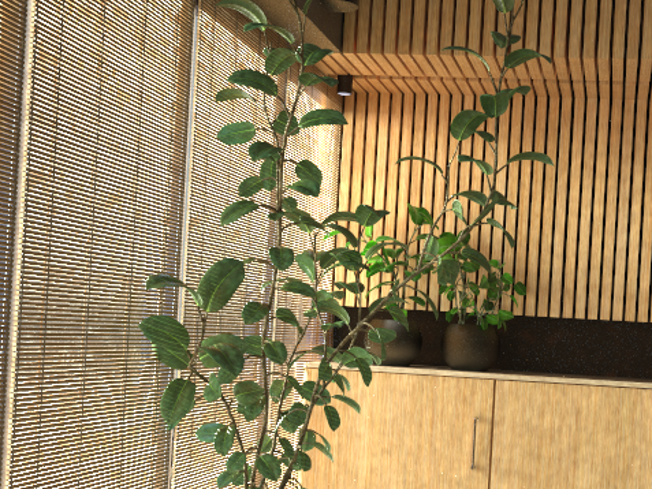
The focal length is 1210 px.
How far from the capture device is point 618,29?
667cm

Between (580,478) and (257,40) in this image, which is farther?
(580,478)

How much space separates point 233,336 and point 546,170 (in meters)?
3.53

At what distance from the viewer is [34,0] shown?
13.2 feet

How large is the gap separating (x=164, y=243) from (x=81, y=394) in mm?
1129

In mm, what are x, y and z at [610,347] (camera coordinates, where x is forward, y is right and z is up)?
(7838, 1869, -676)

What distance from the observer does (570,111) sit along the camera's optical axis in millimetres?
7826

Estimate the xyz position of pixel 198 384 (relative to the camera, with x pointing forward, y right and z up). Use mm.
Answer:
(5628, -585, -649)

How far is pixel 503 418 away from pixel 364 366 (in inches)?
77.5

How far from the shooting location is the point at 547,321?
7951mm

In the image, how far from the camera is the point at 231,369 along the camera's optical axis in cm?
467

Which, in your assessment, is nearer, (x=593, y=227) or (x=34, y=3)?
(x=34, y=3)

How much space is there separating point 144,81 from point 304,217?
2.92ft

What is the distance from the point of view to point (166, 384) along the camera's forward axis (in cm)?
521

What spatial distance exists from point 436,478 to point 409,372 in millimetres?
667

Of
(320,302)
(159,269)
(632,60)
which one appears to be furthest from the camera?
(632,60)

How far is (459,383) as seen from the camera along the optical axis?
7.25 m

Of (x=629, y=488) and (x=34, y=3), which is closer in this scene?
(x=34, y=3)

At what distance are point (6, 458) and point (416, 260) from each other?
14.4 feet

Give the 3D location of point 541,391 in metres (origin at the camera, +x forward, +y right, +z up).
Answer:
(7.13, 1.29, -0.88)

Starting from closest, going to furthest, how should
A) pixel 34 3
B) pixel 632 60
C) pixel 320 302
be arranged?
pixel 34 3 → pixel 320 302 → pixel 632 60

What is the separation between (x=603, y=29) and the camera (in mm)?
6690

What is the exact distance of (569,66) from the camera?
7400 mm
